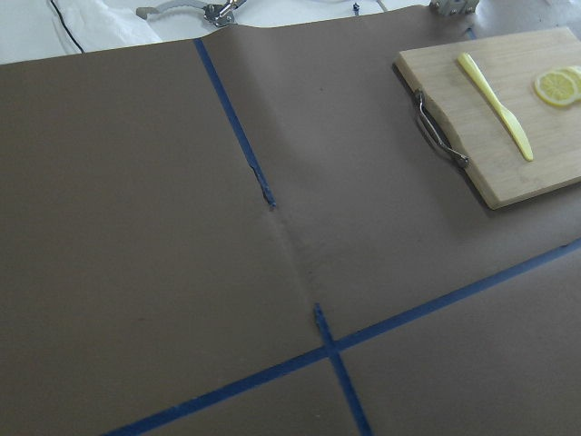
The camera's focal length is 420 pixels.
The estimated depth of the spot at pixel (513, 311) from the camera is 0.42 metres.
The z-distance from the camera to the spot at pixel (244, 142) is 0.46 metres.
The range from the camera to the spot at pixel (348, 401) is 0.35 metres.
In camera coordinates, the spot at pixel (174, 327) has a depth of 0.36 metres.
In camera coordinates, the spot at pixel (230, 376) has a depth of 0.35 metres.
